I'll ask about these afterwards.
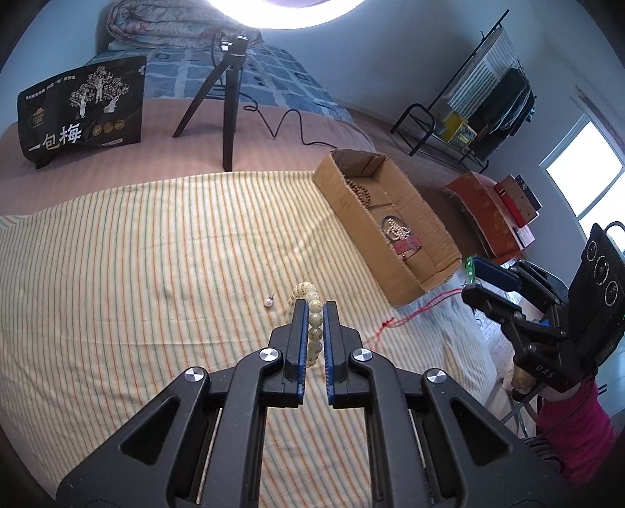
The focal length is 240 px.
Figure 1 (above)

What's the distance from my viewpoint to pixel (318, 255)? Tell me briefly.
Its depth is about 31.6 centimeters.
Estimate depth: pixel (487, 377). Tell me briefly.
Depth: 33.5 centimeters.
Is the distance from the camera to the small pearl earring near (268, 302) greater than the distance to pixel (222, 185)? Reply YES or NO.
NO
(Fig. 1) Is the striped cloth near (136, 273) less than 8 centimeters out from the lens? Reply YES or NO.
NO
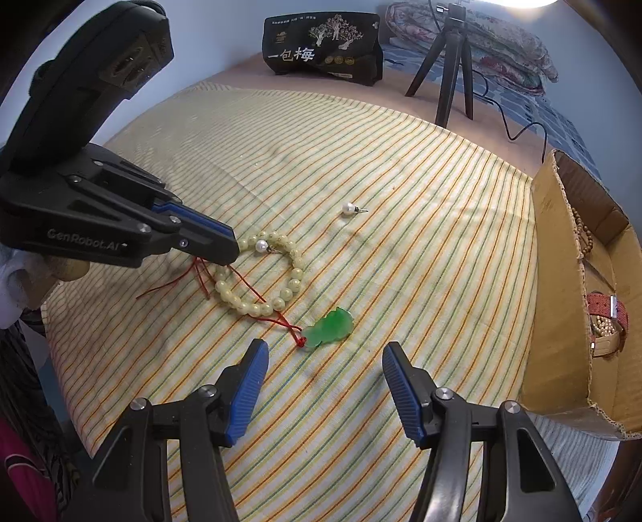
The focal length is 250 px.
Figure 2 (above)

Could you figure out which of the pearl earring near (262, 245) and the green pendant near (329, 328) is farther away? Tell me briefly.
The pearl earring is more distant.
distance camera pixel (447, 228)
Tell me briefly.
Around 16.6 centimeters.
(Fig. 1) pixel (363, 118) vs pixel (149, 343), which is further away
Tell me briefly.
Pixel (363, 118) is the farther one.
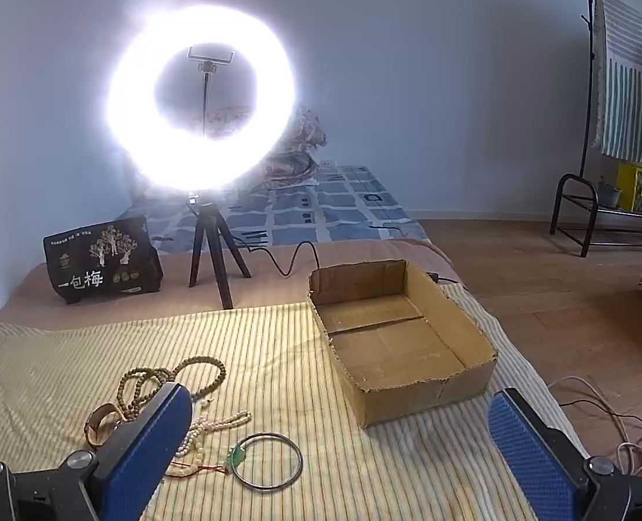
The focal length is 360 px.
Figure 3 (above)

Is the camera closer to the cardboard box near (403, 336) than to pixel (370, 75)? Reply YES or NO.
YES
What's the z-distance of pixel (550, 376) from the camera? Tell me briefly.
The camera is 79.8 centimeters from pixel (550, 376).
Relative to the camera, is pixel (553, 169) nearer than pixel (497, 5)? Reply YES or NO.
NO
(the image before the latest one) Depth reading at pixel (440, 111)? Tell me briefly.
24.3 centimeters.
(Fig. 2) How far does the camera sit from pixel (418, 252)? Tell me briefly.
I'd estimate 15.7 centimeters.
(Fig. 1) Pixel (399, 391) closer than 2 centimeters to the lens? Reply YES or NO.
NO
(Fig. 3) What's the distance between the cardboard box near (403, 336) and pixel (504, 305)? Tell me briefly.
It's about 84.2 centimeters.
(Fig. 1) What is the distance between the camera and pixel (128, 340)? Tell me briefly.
The camera is 16.2 centimeters from pixel (128, 340).
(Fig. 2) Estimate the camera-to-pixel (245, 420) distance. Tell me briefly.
The camera is 7.5 centimeters from pixel (245, 420).
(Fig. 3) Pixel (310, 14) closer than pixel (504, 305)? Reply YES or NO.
NO
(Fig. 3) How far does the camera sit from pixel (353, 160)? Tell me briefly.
Pixel (353, 160) sits about 182.0 centimeters away.
